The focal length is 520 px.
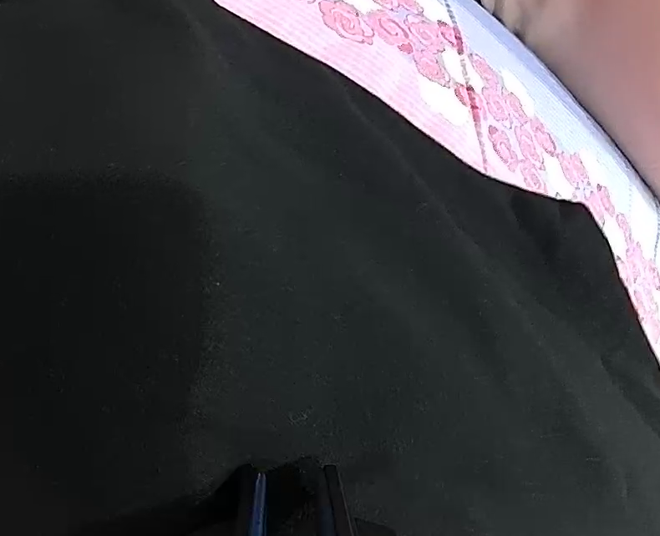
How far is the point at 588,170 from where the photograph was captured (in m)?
0.407

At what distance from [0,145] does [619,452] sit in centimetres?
30.2

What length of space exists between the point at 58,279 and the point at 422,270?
126 mm

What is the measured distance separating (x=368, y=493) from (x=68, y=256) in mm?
109

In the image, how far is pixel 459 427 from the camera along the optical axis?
0.576 feet

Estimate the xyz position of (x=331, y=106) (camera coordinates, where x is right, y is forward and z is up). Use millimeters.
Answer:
(1, 200, 65)

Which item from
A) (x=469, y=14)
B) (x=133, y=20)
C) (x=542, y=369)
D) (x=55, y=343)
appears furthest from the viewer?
(x=469, y=14)

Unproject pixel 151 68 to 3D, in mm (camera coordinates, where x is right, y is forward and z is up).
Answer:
(-54, 150, 66)

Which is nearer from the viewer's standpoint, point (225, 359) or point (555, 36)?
point (225, 359)

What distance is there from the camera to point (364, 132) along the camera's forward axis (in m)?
0.204

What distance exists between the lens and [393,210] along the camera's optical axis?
196 millimetres

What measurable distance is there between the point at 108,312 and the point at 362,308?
0.263ft

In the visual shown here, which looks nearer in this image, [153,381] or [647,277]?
[153,381]

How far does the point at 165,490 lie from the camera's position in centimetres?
11.4

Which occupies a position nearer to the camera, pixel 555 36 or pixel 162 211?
pixel 162 211

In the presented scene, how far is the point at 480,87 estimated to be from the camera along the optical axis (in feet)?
1.101

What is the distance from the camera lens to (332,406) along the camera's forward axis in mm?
148

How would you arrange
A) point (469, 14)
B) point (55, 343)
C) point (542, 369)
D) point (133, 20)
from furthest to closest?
point (469, 14) → point (542, 369) → point (133, 20) → point (55, 343)

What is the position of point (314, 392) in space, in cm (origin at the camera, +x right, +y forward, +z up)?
(-0.4, 14.6, -3.6)

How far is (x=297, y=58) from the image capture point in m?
0.203

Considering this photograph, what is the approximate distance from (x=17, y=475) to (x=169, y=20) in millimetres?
151

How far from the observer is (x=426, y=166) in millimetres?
228

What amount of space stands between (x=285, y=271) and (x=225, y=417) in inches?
1.85
